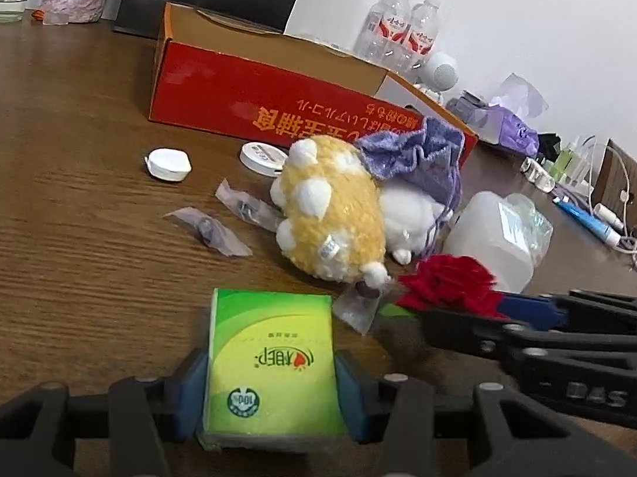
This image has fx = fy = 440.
In the image, the yellow plush toy is, relative to the red rose, on the left.
In the image, the yellow plush toy is, relative to the small white cap near x=171, y=165, on the right.
Sliding the small white cap near x=171, y=165 over to the red rose would move it in the image in this vertical direction: down.
